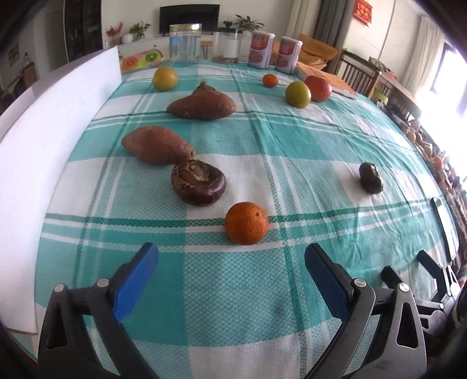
If the image were flipped left-to-right, on which side of the red apple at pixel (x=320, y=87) would the tiny orange at pixel (x=247, y=223) be, left or right?
Options: right | left
Answer:
right
Suppose this picture is shown in a mirrored, selfie-style preview. Does the tiny orange at pixel (x=247, y=223) appear on the right or left side of the red apple?
Options: right | left
Answer:
right
After a quarter turn clockwise of the image, which of the tiny orange at pixel (x=247, y=223) or the red apple lies closer to the right edge?
Options: the tiny orange | the red apple
Answer:
the red apple
If you crop this photo from the bottom edge upward, is the green fruit at pixel (x=297, y=92) the last of the two to be cut away, compared with the tiny orange at pixel (x=247, y=223)?
Options: no | yes
Answer:
yes
